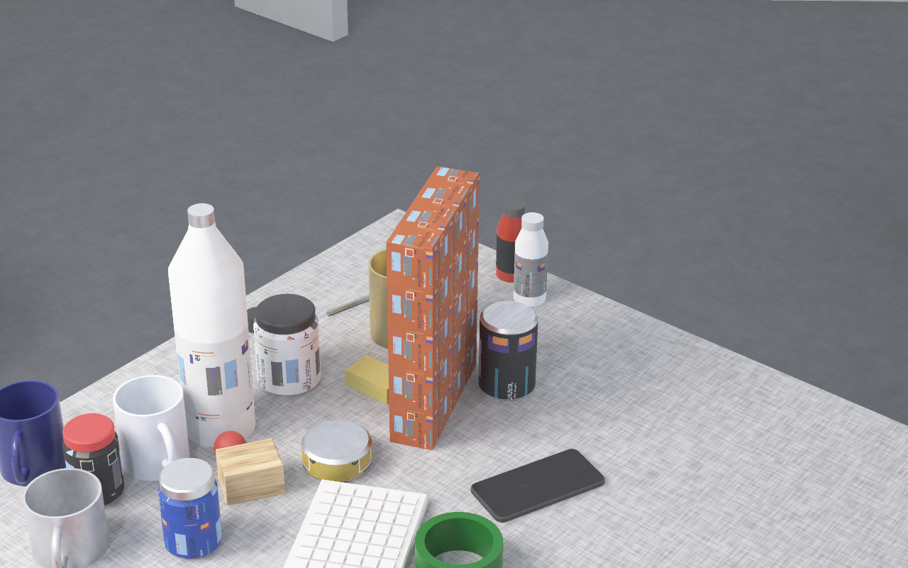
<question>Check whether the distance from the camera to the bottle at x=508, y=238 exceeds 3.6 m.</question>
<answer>No.</answer>
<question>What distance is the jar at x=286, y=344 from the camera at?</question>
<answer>Around 1.98 m.</answer>
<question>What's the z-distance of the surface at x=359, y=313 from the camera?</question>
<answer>Around 2.20 m.</answer>
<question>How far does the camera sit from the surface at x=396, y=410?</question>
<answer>Around 1.92 m.</answer>
